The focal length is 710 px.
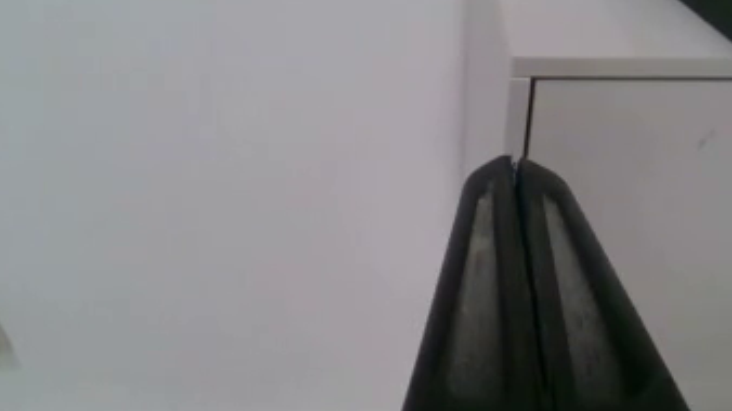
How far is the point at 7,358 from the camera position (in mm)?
724

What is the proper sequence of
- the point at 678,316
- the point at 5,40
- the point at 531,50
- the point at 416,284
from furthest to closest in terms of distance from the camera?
1. the point at 416,284
2. the point at 5,40
3. the point at 678,316
4. the point at 531,50

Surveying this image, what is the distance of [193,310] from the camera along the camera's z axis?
2.203 feet

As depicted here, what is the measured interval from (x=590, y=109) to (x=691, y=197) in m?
0.065

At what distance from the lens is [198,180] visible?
57.9 centimetres

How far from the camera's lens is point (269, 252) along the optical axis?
62.0cm

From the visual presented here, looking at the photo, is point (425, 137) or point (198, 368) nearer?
point (425, 137)

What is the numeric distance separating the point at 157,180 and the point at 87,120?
6.7 cm

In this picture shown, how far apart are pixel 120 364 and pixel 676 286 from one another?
57.6cm

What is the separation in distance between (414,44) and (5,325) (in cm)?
47.2

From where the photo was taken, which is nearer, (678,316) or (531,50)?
(531,50)

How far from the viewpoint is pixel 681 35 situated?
246 mm

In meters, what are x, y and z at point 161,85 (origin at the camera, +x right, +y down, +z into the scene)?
(-0.144, -0.086, 0.530)

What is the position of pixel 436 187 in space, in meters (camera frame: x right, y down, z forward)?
(0.057, -0.015, 0.565)

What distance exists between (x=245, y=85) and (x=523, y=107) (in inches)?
12.35

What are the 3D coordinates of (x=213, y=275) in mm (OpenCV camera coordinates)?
(-131, 62, 642)

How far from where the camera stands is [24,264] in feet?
2.122

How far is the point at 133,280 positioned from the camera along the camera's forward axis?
651 millimetres

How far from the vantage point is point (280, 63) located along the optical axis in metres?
0.512

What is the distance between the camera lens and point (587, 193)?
0.273 meters

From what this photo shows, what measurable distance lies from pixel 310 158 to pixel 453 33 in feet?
0.493

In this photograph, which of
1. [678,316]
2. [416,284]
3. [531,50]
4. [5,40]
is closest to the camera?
[531,50]

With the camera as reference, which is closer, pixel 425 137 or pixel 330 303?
pixel 425 137
